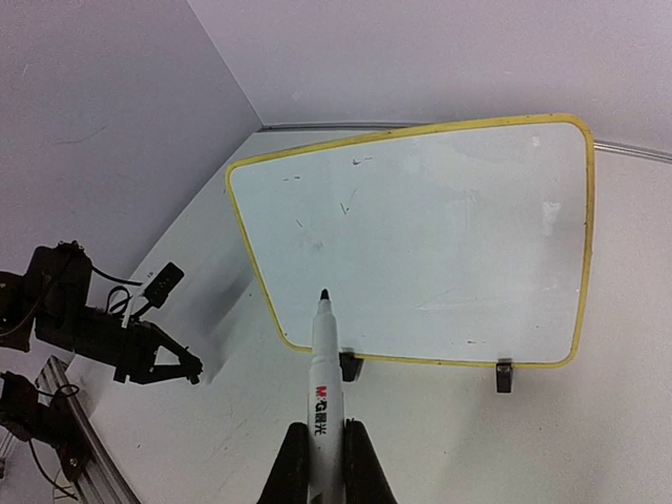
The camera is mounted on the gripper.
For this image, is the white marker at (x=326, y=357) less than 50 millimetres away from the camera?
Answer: no
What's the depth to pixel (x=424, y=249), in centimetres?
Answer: 27.0
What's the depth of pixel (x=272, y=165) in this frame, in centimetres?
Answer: 28.8
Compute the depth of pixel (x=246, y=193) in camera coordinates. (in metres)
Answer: 0.313
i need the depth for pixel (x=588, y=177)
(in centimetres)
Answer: 19.2
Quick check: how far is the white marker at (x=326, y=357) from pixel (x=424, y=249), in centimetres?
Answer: 18.3
